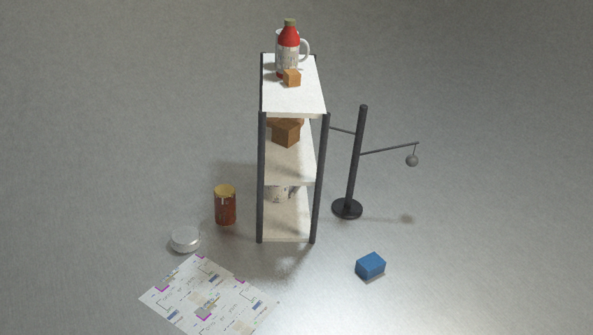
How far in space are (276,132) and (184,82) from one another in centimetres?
104.8

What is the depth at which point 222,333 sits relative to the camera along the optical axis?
1.094m

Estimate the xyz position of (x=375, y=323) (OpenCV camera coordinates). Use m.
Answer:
(0.200, 0.394, 1.145)

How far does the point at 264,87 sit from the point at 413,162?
0.509 meters

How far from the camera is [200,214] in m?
1.441

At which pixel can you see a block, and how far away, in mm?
[370,266], 1254 mm

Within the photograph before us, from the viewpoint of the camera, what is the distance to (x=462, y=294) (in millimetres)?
1242

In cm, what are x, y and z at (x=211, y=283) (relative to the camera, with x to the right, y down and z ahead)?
(-22.8, 31.0, 121.7)

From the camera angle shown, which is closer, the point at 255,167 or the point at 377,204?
the point at 377,204

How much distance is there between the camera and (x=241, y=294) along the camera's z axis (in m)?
1.193

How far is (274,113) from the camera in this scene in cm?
111.6

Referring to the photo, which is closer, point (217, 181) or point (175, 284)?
point (175, 284)

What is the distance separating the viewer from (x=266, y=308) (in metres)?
1.162

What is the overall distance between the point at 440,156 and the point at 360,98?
0.556m

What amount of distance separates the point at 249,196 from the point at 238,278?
36.1 cm

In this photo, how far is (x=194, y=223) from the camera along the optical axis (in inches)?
55.30

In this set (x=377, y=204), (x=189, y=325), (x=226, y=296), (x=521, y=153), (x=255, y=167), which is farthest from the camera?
(x=521, y=153)

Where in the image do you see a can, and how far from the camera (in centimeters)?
[224, 204], 134.8 centimeters

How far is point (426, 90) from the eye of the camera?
7.685 feet
